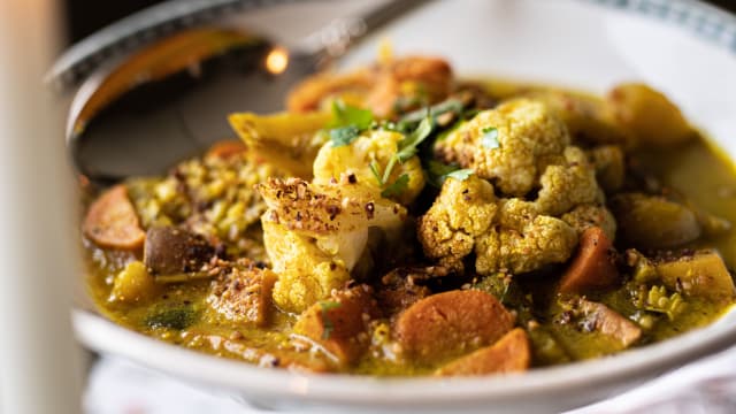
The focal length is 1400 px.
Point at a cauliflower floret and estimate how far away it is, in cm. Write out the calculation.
Position in the image: (491, 230)
Edges: (421, 217), (574, 246)
Apparent span = √((574 − 421)² + (246 − 217)²) = 156 px
Physical span ≈ 4.3 cm
Distance from the camera = focal length × physical span ÷ apparent span = 1400 × 4.3 ÷ 156 = 38.6 cm
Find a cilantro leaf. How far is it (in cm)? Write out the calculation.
Position in the image: (434, 110)
Edges: (399, 121), (461, 102)
Apparent span = √((461 − 399)² + (121 − 102)²) = 65 px
Physical span ≈ 2.0 cm
Distance from the camera = focal length × physical span ÷ apparent span = 1400 × 2.0 ÷ 65 = 43.1 cm
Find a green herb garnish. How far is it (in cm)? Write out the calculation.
Position in the image: (403, 156)
Edges: (381, 193), (430, 114)
Apparent span = √((430 − 381)² + (193 − 114)²) = 93 px
Physical span ≈ 2.7 cm
Distance from the camera = focal length × physical span ÷ apparent span = 1400 × 2.7 ÷ 93 = 40.6 cm
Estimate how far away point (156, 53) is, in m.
0.527
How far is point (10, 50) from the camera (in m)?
0.229
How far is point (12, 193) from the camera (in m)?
0.233
